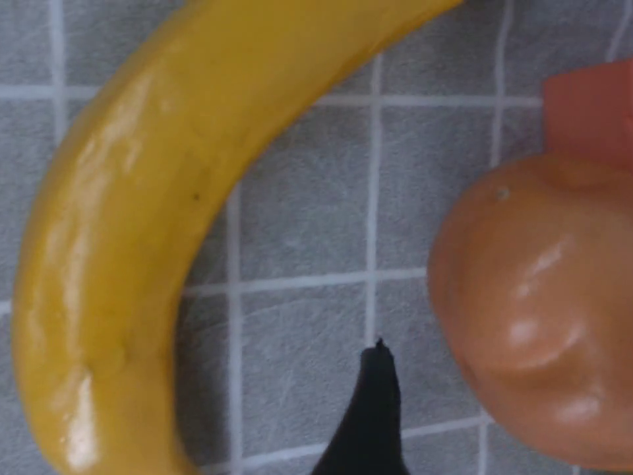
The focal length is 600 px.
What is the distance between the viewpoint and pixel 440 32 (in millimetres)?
178

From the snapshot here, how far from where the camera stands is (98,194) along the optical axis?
11.7 centimetres

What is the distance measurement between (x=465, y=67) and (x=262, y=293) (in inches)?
3.58

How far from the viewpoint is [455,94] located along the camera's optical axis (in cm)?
18.1

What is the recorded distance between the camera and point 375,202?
6.96 inches

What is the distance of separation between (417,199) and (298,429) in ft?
0.253

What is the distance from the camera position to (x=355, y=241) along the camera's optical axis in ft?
0.578

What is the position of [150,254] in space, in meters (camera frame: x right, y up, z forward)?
(-0.034, -0.003, 0.124)

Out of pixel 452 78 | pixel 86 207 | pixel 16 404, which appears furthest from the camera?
pixel 452 78

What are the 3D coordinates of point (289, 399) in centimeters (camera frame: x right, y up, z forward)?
(-0.8, -4.7, 17.4)

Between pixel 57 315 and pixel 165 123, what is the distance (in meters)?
0.044

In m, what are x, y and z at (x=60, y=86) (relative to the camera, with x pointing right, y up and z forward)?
(-0.062, 0.036, 0.146)

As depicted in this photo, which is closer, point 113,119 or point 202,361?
point 113,119

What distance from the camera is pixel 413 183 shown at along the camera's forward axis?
7.09 inches

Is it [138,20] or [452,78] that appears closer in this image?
[138,20]

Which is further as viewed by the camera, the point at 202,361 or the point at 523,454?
the point at 523,454

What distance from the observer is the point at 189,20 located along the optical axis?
120 millimetres

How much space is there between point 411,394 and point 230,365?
59mm

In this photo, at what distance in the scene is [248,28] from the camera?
4.77 inches

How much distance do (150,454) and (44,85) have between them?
0.298 feet

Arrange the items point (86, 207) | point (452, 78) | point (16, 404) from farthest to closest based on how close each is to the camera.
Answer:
point (452, 78), point (16, 404), point (86, 207)

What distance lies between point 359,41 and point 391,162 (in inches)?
2.05

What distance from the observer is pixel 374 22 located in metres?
0.131
